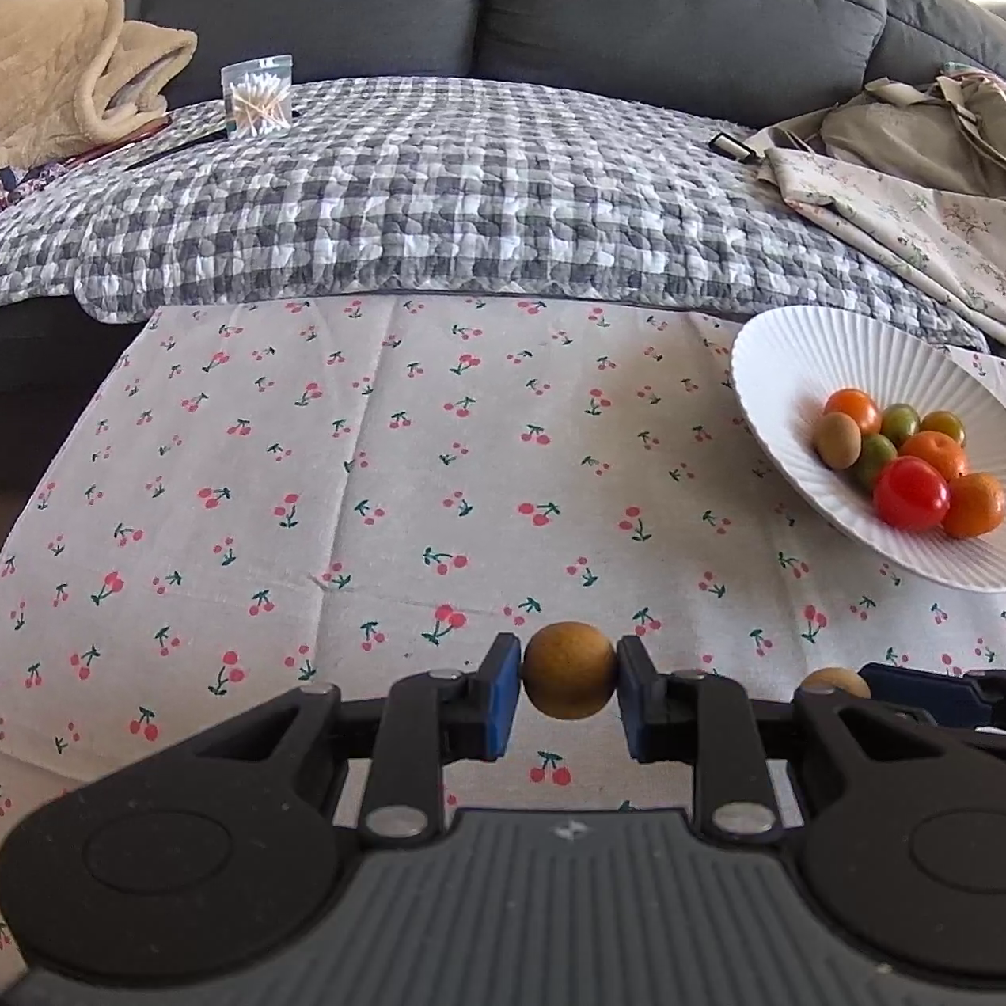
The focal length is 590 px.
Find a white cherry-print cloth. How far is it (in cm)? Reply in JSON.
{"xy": [419, 468], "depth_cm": 26.9}
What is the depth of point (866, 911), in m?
0.042
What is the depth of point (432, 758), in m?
0.075
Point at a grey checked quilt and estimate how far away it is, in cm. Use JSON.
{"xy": [459, 191], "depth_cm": 35.7}
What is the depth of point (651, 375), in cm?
33.0
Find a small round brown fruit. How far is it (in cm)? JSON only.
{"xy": [570, 680], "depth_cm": 13.7}
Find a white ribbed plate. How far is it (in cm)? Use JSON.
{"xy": [815, 358], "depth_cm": 33.0}
